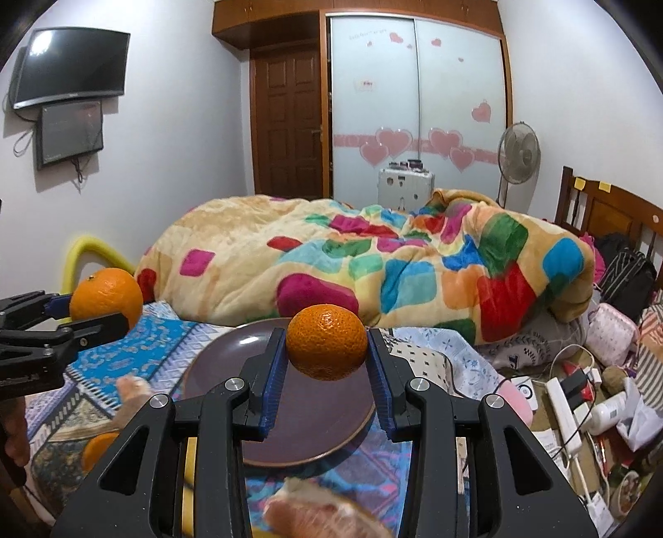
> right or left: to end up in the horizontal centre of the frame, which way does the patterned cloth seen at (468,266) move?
left
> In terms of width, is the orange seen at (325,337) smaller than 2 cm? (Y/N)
N
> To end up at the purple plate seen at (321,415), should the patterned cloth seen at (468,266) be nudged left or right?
left
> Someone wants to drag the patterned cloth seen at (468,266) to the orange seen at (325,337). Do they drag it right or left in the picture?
left
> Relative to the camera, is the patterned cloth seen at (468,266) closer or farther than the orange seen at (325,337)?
farther
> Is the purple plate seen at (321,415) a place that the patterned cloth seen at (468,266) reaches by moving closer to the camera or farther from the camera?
closer
